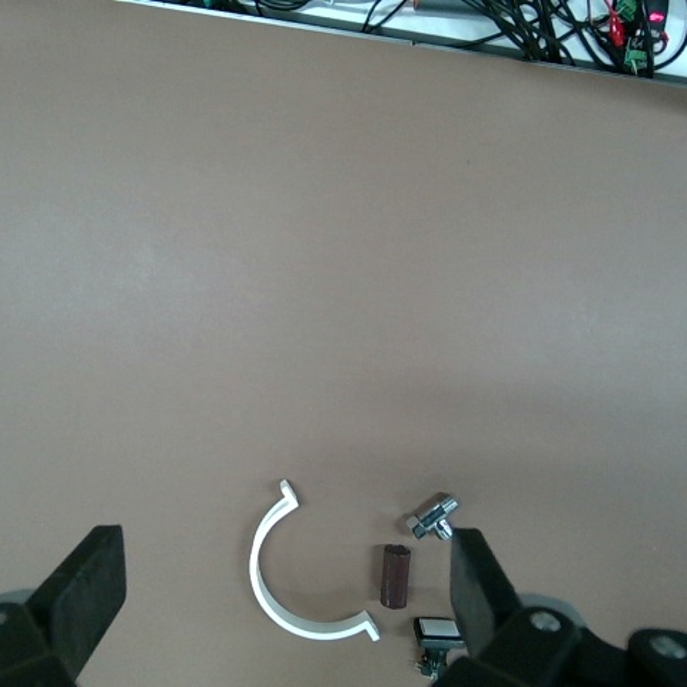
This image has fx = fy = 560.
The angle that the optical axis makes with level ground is 85°.
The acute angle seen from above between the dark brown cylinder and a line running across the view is 85°.
